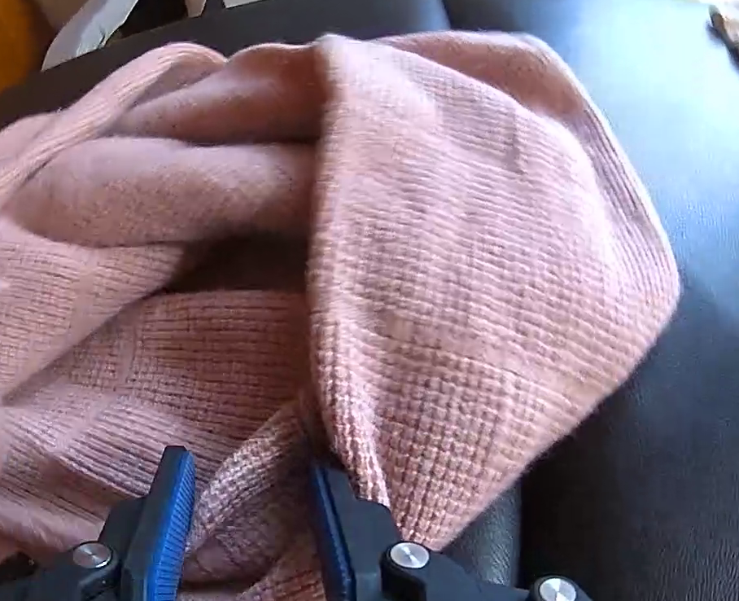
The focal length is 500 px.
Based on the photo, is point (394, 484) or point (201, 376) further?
point (201, 376)

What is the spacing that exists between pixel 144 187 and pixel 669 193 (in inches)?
8.33

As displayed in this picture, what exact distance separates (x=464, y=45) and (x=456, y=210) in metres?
0.104

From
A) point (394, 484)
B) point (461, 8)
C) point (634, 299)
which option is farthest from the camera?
point (461, 8)

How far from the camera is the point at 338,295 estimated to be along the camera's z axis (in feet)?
0.373

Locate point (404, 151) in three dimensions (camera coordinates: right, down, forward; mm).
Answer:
(11, -42, 139)

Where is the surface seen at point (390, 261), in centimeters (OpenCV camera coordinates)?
(0.5, -0.9, 11.9)

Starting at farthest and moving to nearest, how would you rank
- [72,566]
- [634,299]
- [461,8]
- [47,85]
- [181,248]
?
[47,85] > [461,8] > [181,248] > [634,299] > [72,566]

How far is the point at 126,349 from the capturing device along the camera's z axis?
139mm

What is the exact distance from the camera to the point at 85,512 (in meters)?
0.114

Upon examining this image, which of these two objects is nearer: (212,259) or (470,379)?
(470,379)

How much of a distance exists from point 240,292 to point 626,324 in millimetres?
107

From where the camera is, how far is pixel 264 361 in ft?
0.434

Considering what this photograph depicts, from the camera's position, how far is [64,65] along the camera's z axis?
0.385m

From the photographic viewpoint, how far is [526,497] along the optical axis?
0.138m

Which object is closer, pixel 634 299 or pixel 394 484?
pixel 394 484

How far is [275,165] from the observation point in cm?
14.5

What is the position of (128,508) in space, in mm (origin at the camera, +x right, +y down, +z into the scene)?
(-45, 40, 83)

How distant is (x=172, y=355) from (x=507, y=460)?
0.312 ft

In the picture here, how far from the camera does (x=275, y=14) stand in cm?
33.9

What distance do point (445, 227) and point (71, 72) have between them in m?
0.422

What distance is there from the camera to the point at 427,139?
0.471 feet

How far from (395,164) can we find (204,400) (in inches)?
3.27
